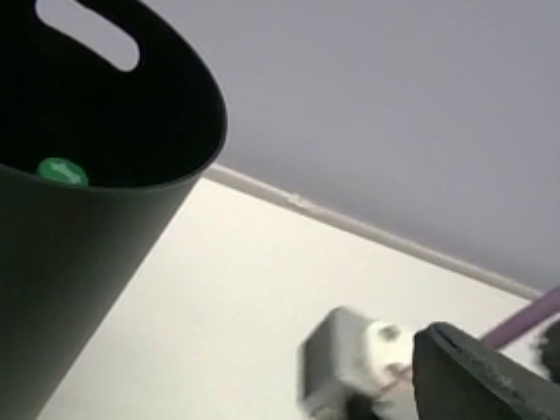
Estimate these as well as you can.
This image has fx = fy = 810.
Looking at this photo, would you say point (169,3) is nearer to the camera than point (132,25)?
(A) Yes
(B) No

(B)

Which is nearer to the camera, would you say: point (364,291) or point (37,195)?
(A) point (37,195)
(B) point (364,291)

(A)

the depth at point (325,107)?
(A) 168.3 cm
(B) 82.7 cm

(B)

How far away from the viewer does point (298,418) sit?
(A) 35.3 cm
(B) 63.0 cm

(B)

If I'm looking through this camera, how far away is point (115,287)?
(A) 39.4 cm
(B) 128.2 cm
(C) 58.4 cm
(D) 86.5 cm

(A)

